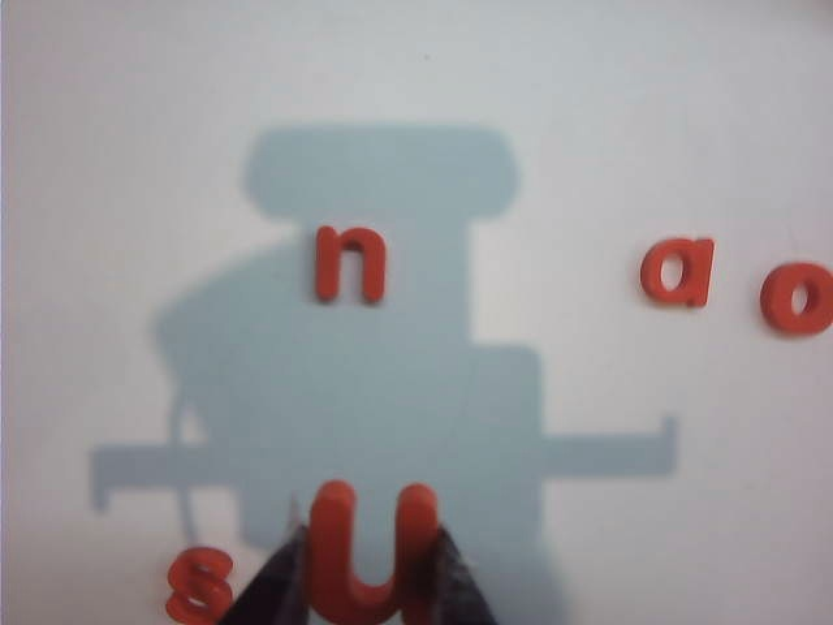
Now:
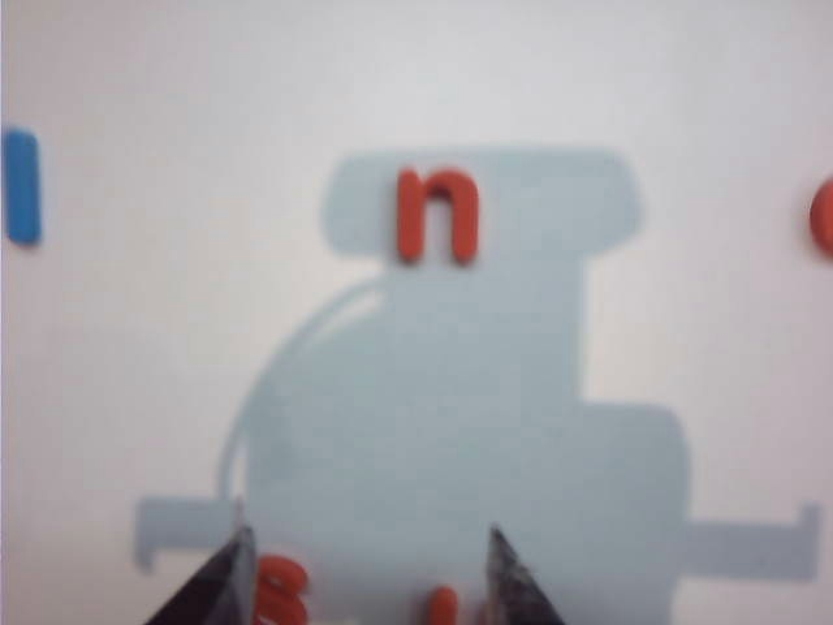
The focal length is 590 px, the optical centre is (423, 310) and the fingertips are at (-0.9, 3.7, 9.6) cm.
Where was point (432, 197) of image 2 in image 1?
[346, 249]
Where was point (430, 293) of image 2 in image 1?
[346, 326]
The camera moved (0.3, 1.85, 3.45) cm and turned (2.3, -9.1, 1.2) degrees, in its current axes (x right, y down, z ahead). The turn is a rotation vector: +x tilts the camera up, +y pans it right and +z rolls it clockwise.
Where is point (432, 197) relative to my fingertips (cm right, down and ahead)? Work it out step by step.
Same point in image 1: (346, 249)
Lens distortion: small
With the camera's turn undone = (346, 249) rotated by (-2.3, 9.1, -1.2) degrees = (439, 274)
Disparity in y = 274 − 197 = 77 px
Pixels from centre = 274 − 310 = -36 px
Depth = (focal length × move down − pixels from centre × move ahead) ÷ disparity = (590 × 1.85 − (-36) × 3.45) ÷ 77 = (1091.5 − (-124.2)) ÷ 77 = 1215.7 ÷ 77 = 15.8 cm
Right of the camera = (x − centre x) × depth ÷ focal length = (432 − 423) × 15.8 ÷ 590 = 0.2 cm
Down from the camera = (y − centre y) × depth ÷ focal length = (197 − 310) × 15.8 ÷ 590 = -3.0 cm
From the fingertips = (right, down, depth) − fingertips = (0.2, -3.0, 15.8) − (-0.9, 3.7, 9.6) = (1.1, -6.7, 6.2) cm
Would the fingertips close on that exact spot? no
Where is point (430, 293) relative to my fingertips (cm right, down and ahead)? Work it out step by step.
Same point in image 1: (346, 326)
Lens distortion: small
With the camera's turn undone = (346, 326) rotated by (-2.3, 9.1, -1.2) degrees = (441, 350)
Disparity in y = 350 − 293 = 57 px
Pixels from centre = 350 − 310 = 40 px
Depth = (focal length × move down − pixels from centre × move ahead) ÷ disparity = (590 × 1.85 − 40 × 3.45) ÷ 57 = (1091.5 − 138) ÷ 57 = 953.5 ÷ 57 = 16.7 cm
Right of the camera = (x − centre x) × depth ÷ focal length = (430 − 423) × 16.7 ÷ 590 = 0.2 cm
Down from the camera = (y − centre y) × depth ÷ focal length = (293 − 310) × 16.7 ÷ 590 = -0.5 cm
From the fingertips = (right, down, depth) − fingertips = (0.2, -0.5, 16.7) − (-0.9, 3.7, 9.6) = (1.1, -4.2, 7.1) cm
Would the fingertips close on that exact spot? no
